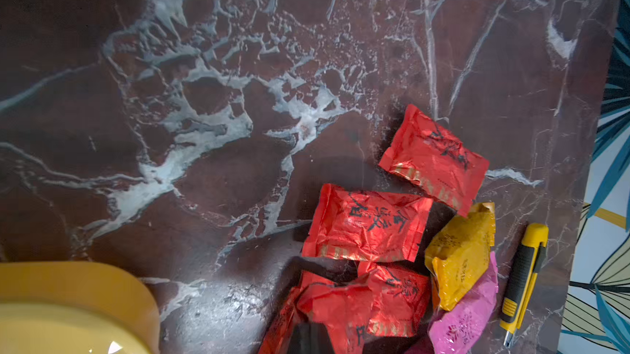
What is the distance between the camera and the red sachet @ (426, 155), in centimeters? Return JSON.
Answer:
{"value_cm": 19.9}
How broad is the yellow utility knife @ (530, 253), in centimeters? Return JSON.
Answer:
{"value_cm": 3.5}
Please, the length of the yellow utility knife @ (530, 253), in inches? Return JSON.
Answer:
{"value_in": 5.3}
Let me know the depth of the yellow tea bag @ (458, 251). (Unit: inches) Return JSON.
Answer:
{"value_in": 8.2}
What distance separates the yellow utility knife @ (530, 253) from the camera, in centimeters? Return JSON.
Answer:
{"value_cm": 30.4}
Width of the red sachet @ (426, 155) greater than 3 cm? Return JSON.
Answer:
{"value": true}
